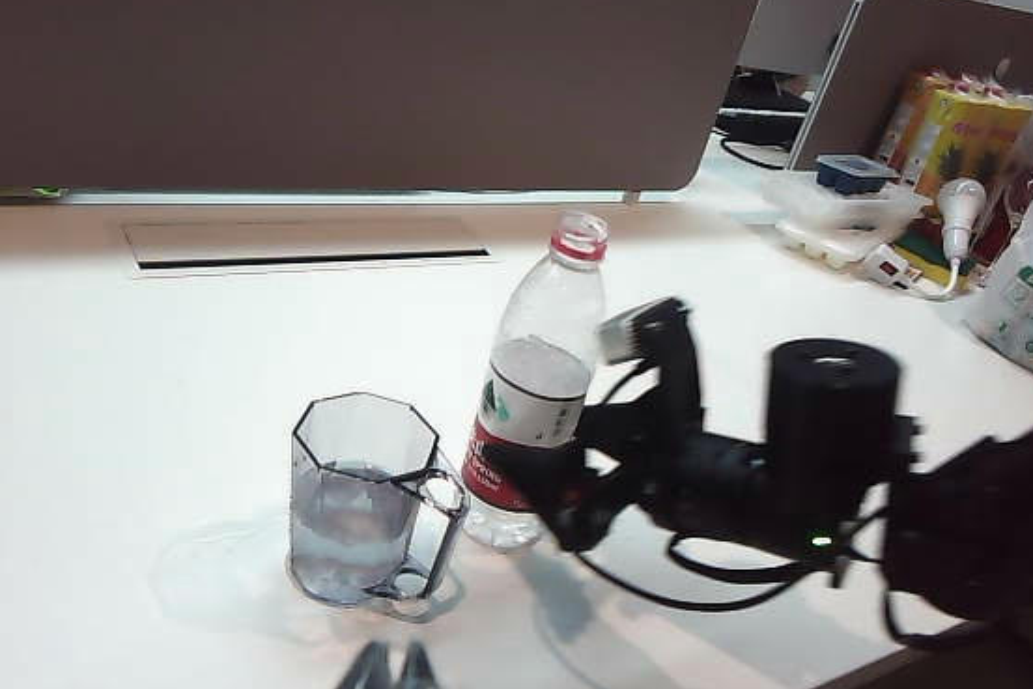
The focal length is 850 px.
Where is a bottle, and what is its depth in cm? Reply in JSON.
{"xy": [542, 363], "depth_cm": 48.6}
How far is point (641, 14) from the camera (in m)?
1.001
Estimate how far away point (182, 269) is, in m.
0.801
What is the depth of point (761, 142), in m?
1.623
